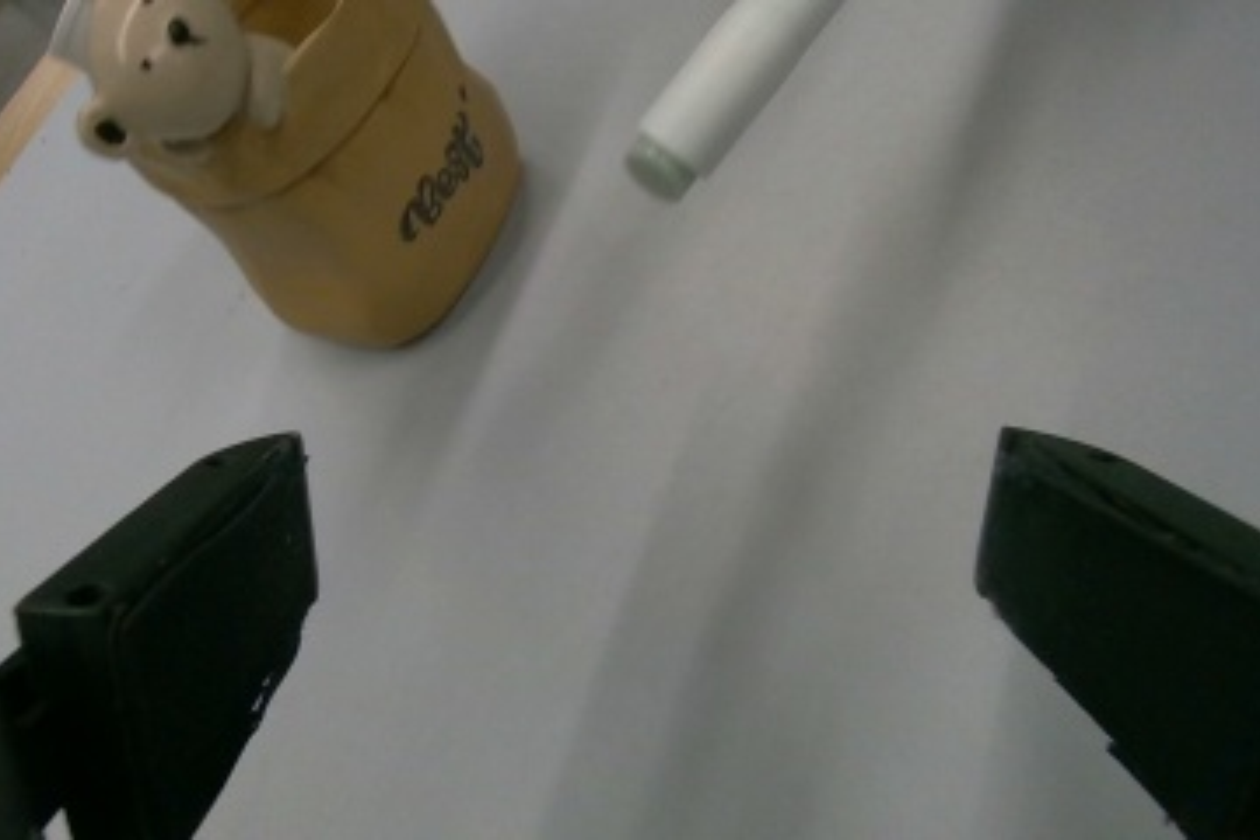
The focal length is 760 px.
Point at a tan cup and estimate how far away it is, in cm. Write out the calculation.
Position in the image: (351, 201)
Opposite edges: (234, 255), (452, 48)
Span in the image = sqrt((452 - 234)^2 + (255 - 48)^2) = 301 px
Actual span ≈ 7.0 cm
Distance = focal length * actual span / span in the image = 760 * 7.0 / 301 = 17.7 cm
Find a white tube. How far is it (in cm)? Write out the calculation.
Position in the image: (743, 61)
Opposite edges: (694, 56), (761, 108)
Span in the image = sqrt((761 - 694)^2 + (108 - 56)^2) = 85 px
Actual span ≈ 1.2 cm
Distance = focal length * actual span / span in the image = 760 * 1.2 / 85 = 10.7 cm
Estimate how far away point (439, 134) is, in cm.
17.6
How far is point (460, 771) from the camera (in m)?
0.157
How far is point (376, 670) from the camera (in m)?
0.173
